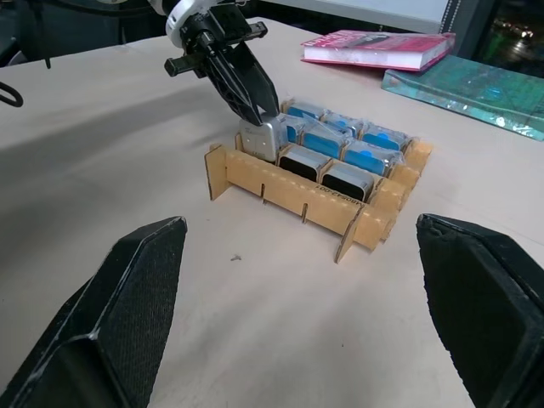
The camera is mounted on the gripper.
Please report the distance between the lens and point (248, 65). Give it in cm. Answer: ~29.0 centimeters
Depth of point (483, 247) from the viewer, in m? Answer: ~0.072 meters
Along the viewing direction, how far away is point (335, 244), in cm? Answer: ~29.0 centimeters
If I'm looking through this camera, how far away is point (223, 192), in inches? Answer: ~13.1 inches
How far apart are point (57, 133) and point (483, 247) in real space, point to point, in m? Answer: ~0.446 meters
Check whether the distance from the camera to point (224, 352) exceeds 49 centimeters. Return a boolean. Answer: false
